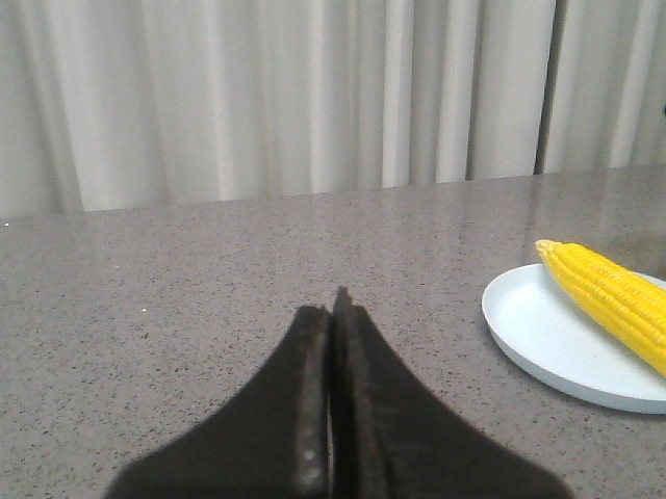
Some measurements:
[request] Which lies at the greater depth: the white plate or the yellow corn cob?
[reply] white plate
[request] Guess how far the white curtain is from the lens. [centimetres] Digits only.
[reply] 65.2
